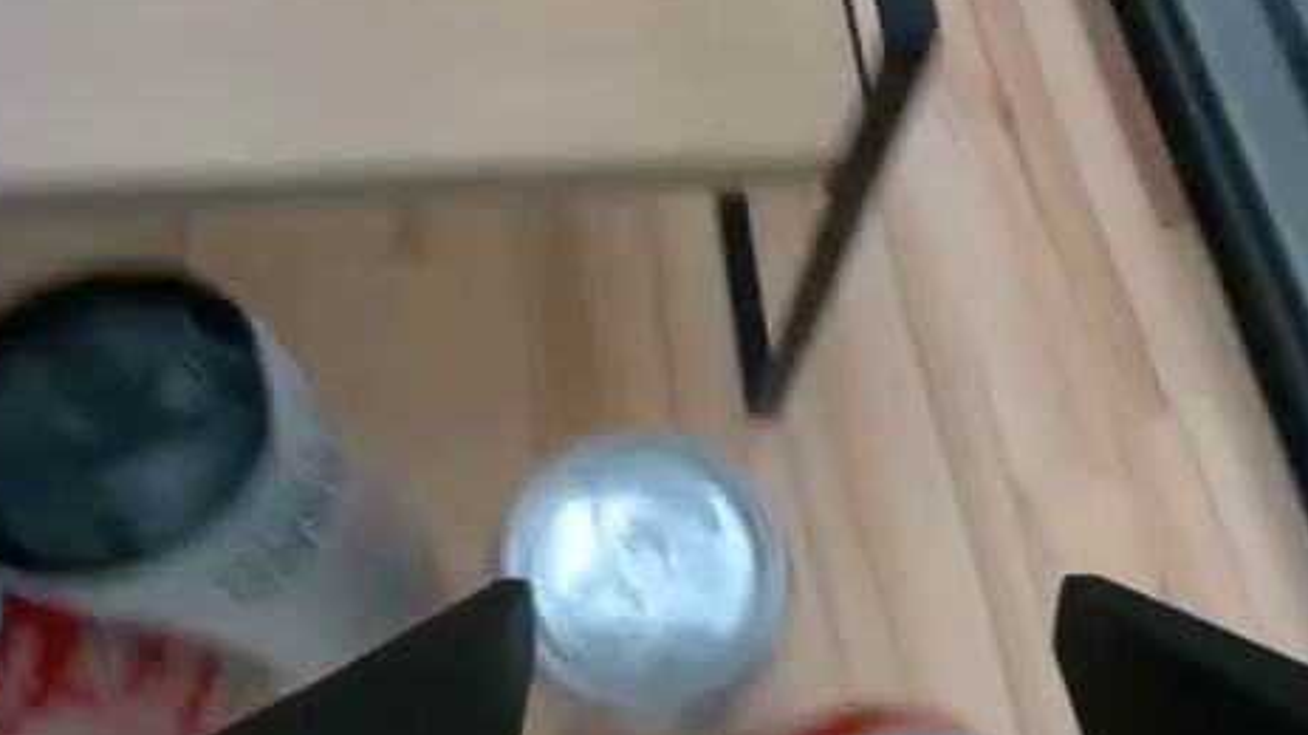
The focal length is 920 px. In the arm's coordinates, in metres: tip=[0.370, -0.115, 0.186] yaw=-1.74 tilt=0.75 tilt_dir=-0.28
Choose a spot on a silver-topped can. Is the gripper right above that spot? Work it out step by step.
Silver-topped can: at (645, 566)
Spot straight below the gripper: (728, 693)
Error right in the image: about -0.018 m
Error up in the image: about 0.022 m
Image right, in the arm's axes = (cos(yaw), sin(yaw)) = (cos(-1.74), sin(-1.74)) = (-0.168, -0.986)
Image up, in the arm's axes = (-sin(yaw), cos(yaw)) = (0.986, -0.168)
Move = error right * image right + error up * image up = -0.018 * (-0.168, -0.986) + 0.022 * (0.986, -0.168) = (0.025, 0.014) m
New position = tip + move = (0.370, -0.115) + (0.025, 0.014) = (0.395, -0.101) m
Length of the move = sqrt(0.025^2 + 0.014^2) = 0.029 m
Lined up (within 0.02 m)? 0.029 >= 0.02, so no
